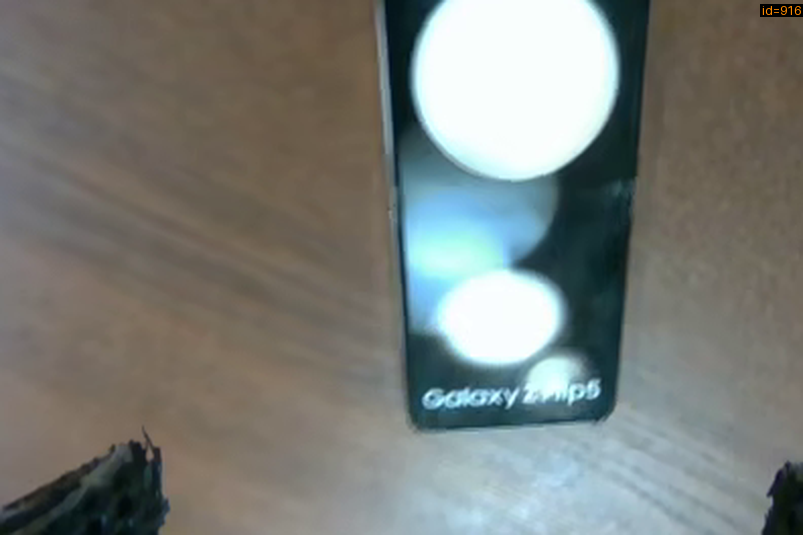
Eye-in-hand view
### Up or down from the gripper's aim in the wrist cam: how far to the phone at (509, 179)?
Up: 0.4 inches

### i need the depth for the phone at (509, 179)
7.4 inches

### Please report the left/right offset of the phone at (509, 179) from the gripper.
Right: 0.4 inches

